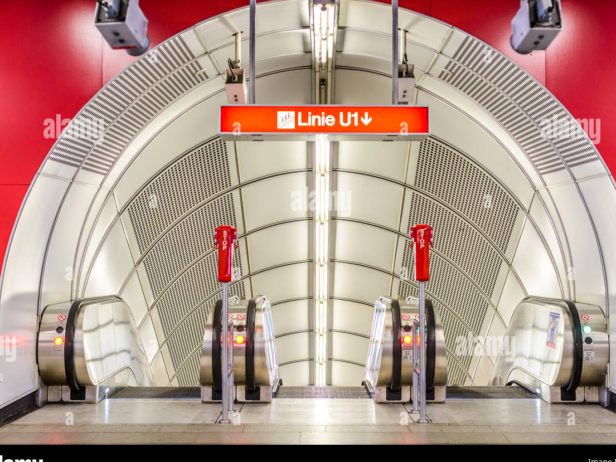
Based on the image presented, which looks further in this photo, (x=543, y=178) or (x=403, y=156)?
(x=403, y=156)

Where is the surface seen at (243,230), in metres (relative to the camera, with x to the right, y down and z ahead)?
(-1.35, -0.01, 12.75)

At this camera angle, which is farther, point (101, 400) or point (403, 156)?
point (403, 156)

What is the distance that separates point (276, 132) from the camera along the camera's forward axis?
5362mm

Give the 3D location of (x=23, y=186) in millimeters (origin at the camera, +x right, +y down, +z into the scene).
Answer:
(-2857, -449, 6186)

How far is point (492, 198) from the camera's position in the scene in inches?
401

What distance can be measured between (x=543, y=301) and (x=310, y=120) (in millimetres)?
4327

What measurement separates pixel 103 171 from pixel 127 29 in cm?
327

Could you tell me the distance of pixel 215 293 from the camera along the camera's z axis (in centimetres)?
1391

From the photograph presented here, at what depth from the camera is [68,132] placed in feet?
20.7

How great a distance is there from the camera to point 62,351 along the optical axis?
22.3 ft

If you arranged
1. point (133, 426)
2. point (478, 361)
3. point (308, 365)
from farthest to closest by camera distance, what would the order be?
point (308, 365)
point (478, 361)
point (133, 426)

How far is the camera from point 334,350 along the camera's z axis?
16.8m

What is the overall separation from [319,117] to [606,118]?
3.06 meters

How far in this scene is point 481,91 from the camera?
283 inches

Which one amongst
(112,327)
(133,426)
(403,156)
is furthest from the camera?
(403,156)

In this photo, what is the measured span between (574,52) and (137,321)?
8.88 metres

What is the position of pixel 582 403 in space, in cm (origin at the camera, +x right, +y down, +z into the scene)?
(313, 196, 689)

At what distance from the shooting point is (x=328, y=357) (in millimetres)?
17105

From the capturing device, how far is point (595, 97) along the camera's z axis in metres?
6.20

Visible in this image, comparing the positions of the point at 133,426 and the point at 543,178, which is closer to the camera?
the point at 133,426

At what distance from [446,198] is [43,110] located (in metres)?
7.24

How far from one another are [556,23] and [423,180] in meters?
6.69
